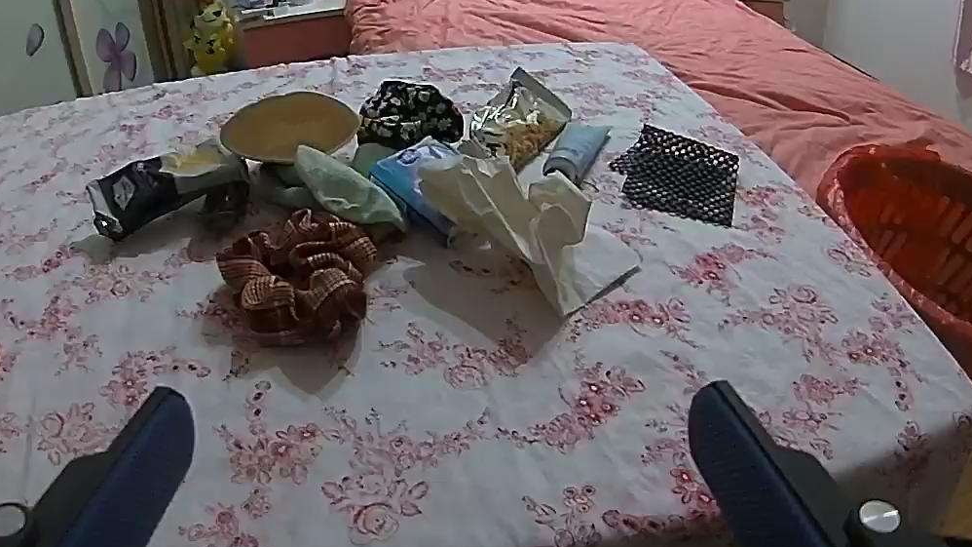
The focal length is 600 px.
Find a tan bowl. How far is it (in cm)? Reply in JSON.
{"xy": [287, 126], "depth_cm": 38.3}
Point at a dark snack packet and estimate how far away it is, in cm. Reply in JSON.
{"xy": [146, 194], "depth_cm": 36.8}
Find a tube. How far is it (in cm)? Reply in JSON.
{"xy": [575, 150], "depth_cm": 40.4}
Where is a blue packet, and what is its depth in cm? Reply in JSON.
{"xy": [406, 171], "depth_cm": 36.5}
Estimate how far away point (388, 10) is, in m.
1.840
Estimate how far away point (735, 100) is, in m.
1.199
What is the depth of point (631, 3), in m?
1.924
